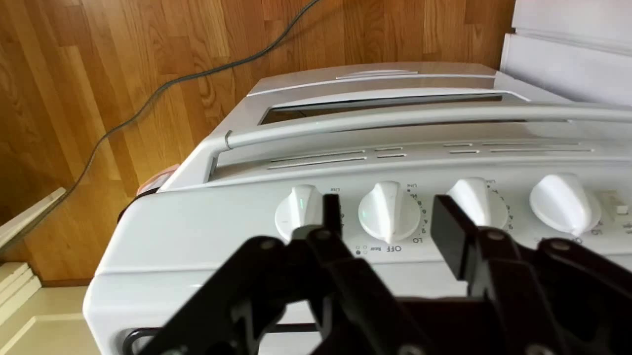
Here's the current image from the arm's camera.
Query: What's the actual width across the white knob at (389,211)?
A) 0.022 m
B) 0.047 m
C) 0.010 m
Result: B
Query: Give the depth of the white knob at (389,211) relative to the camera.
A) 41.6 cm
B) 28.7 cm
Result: B
